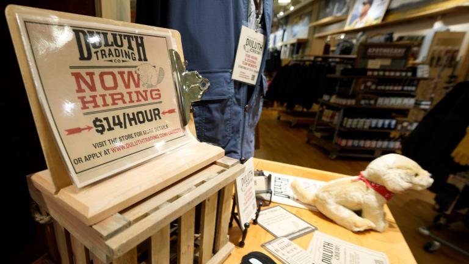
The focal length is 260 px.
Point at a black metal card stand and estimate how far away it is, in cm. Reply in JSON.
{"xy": [258, 211], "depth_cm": 54.3}
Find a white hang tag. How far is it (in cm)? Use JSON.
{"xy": [248, 56], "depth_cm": 64.6}
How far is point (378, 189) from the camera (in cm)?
57.4
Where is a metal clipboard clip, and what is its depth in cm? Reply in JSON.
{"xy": [187, 85], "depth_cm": 45.0}
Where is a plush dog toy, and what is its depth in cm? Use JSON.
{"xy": [366, 192], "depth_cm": 57.8}
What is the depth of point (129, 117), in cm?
36.1
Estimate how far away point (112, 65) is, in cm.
34.4
